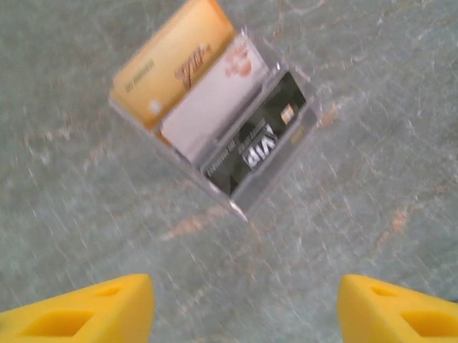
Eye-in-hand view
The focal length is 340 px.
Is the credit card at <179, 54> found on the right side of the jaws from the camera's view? No.
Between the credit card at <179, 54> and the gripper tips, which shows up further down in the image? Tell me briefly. In the image, the gripper tips appear further down.
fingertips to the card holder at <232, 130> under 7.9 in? Yes.
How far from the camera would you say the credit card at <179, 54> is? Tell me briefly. Looks like 8.4 in.
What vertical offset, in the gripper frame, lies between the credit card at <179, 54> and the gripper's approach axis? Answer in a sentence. You need 1.7 in up.
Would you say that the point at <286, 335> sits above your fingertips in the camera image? No.
